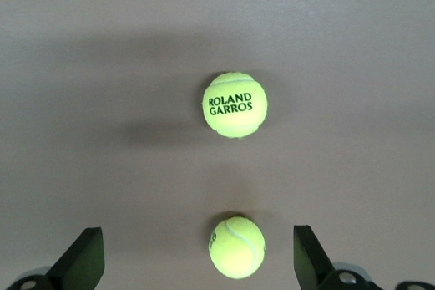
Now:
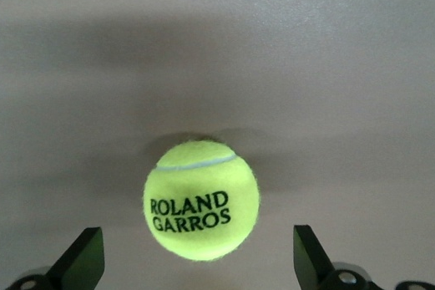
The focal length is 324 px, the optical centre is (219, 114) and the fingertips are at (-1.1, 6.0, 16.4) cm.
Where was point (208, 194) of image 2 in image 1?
[241, 94]
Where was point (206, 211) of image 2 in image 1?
[240, 102]
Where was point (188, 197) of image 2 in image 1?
[231, 95]
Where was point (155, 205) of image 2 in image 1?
[212, 101]
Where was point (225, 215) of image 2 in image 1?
[249, 105]
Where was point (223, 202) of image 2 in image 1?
[248, 98]
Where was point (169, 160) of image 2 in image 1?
[219, 79]
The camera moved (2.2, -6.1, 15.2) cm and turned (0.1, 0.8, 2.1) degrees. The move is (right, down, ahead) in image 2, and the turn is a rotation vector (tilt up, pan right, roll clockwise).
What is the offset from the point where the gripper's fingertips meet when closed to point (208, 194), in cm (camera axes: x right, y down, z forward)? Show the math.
Match in image 1: (241, 94)
Lens distortion: small
Corrected for the turn = (241, 94) rotated by (-0.1, -0.8, -2.1) degrees = (236, 94)
Parallax in y = 94 − 194 = -100 px
Pixels from centre = 94 − 114 = -20 px
Depth = (focal length × move down − pixels from centre × move ahead) ÷ parallax = (324 × (-6.1) − (-20) × 15.2) ÷ (-100) = (-1976.4 − (-304)) ÷ (-100) = -1672.4 ÷ (-100) = 16.7 cm
Right of the camera = (x − centre x) × depth ÷ focal length = (208 − 219) × 16.7 ÷ 324 = -0.6 cm
Down from the camera = (y − centre y) × depth ÷ focal length = (194 − 114) × 16.7 ÷ 324 = 4.1 cm
From the fingertips = (right, down, depth) − fingertips = (-0.6, 4.1, 16.7) − (-1.1, 6.0, 16.4) = (0.5, -1.9, 0.3) cm
Would closing now pinch that exact spot? maybe
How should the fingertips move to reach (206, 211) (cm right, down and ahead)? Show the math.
Match in image 1: (240, 102)
Lens distortion: small
Corrected for the turn = (240, 102) rotated by (-0.1, -0.8, -2.1) degrees = (235, 102)
Parallax in y = 102 − 211 = -109 px
Pixels from centre = 102 − 114 = -12 px
Depth = (focal length × move down − pixels from centre × move ahead) ÷ parallax = (324 × (-6.1) − (-12) × 15.2) ÷ (-109) = (-1976.4 − (-182.4)) ÷ (-109) = -1794 ÷ (-109) = 16.5 cm
Right of the camera = (x − centre x) × depth ÷ focal length = (206 − 219) × 16.5 ÷ 324 = -0.7 cm
Down from the camera = (y − centre y) × depth ÷ focal length = (211 − 114) × 16.5 ÷ 324 = 4.9 cm
From the fingertips = (right, down, depth) − fingertips = (-0.7, 4.9, 16.5) − (-1.1, 6.0, 16.4) = (0.4, -1.1, 0.1) cm
Would closing now pinch that exact spot? yes
